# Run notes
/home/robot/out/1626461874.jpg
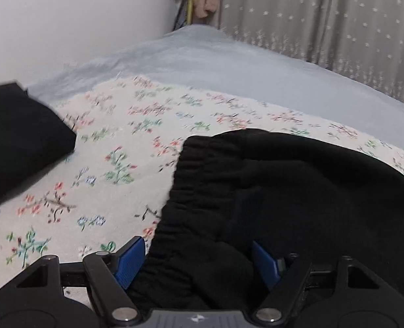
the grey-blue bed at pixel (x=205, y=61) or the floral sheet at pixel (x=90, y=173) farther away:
grey-blue bed
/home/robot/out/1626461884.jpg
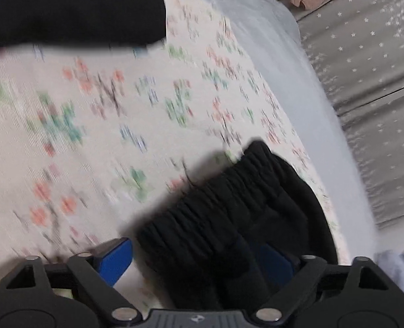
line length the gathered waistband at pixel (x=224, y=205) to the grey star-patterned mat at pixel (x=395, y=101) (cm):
214.2
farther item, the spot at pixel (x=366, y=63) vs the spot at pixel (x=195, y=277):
spot at pixel (x=366, y=63)
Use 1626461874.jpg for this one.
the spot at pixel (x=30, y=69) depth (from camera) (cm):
90.4
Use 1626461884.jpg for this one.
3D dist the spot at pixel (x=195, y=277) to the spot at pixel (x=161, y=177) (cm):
8.3
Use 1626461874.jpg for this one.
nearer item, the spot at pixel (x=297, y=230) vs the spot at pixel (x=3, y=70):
spot at pixel (x=297, y=230)
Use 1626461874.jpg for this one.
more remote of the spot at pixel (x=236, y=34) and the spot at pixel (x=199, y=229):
spot at pixel (x=236, y=34)
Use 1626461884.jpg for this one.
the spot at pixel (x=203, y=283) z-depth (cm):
12.6
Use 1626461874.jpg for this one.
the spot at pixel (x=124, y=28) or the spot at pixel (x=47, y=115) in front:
spot at pixel (x=47, y=115)
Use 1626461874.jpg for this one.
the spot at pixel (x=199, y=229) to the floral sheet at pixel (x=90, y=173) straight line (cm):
12.6
